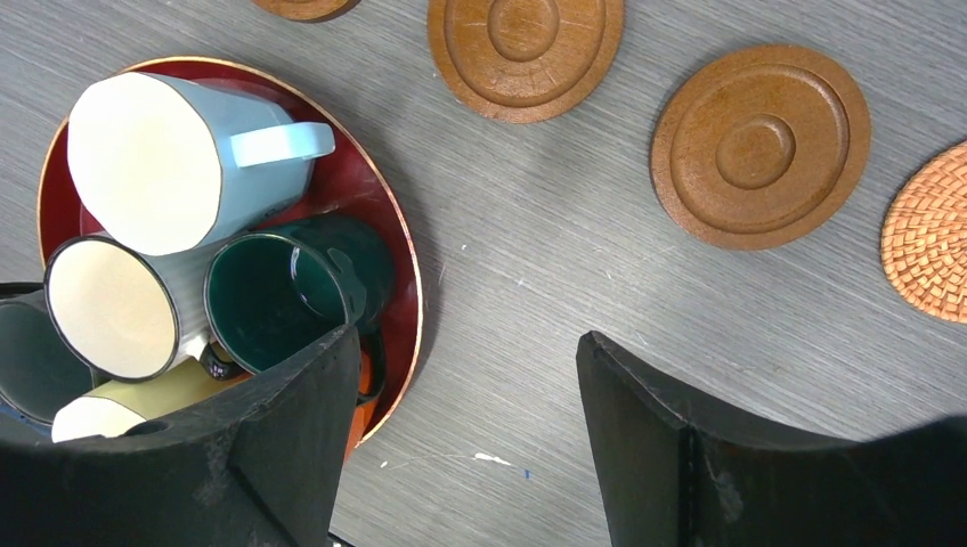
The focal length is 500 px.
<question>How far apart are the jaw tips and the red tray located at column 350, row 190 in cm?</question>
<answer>20.9 cm</answer>
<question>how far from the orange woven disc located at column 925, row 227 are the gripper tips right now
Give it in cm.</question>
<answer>27.5 cm</answer>
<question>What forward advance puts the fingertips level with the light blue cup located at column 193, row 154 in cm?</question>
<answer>10.3 cm</answer>
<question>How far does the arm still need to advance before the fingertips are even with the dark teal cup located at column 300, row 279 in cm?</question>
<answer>13.3 cm</answer>
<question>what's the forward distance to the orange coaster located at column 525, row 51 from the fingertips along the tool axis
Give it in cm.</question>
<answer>19.8 cm</answer>
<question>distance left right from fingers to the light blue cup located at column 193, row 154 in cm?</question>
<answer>left by 12.4 cm</answer>
